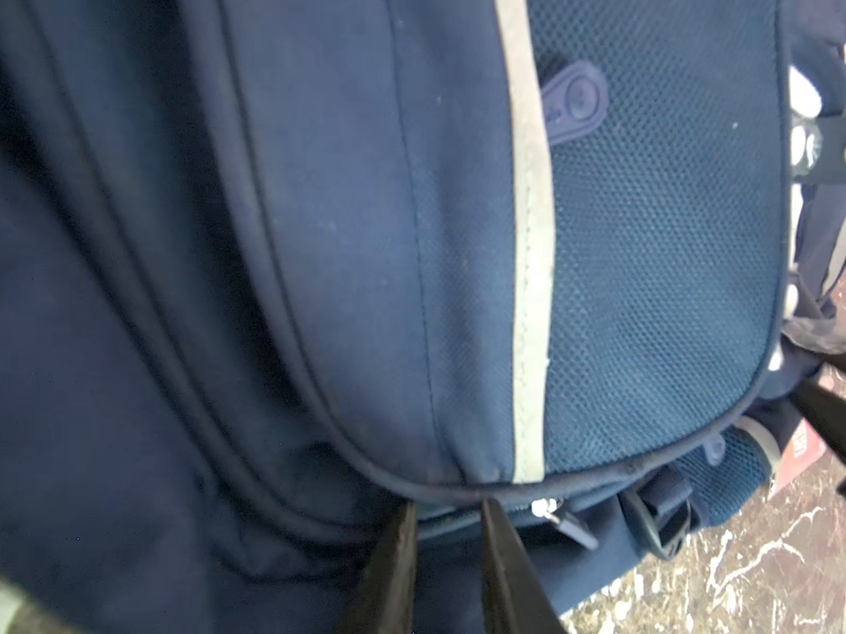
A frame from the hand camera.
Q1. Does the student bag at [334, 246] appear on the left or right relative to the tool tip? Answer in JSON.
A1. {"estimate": "left"}

